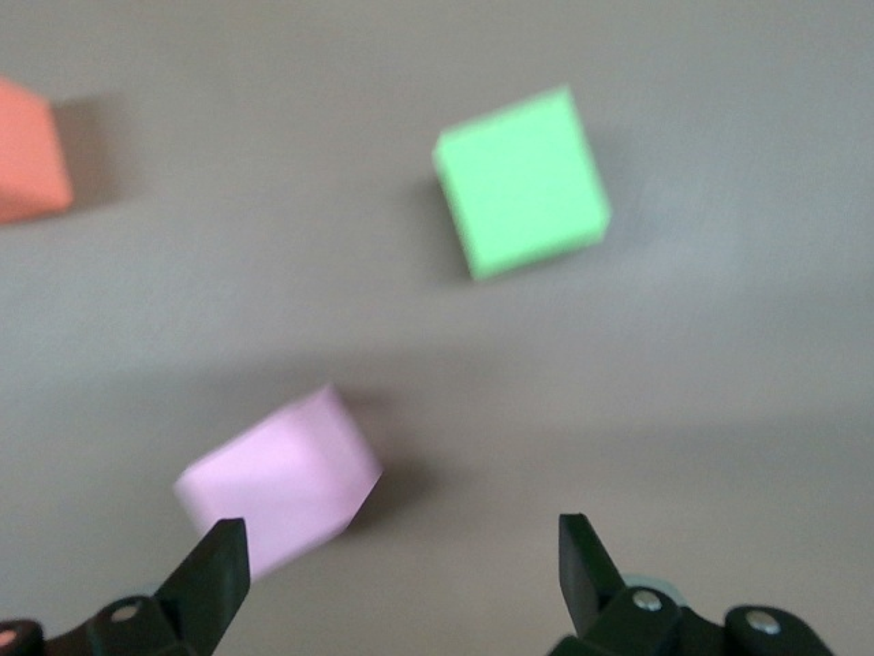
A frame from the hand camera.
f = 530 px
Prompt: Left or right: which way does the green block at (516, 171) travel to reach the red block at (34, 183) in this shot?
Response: left

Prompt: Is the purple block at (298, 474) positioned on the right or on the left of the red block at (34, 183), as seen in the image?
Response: right

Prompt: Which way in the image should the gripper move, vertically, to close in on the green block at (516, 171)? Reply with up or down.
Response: up

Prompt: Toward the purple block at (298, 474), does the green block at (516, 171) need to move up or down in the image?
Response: down

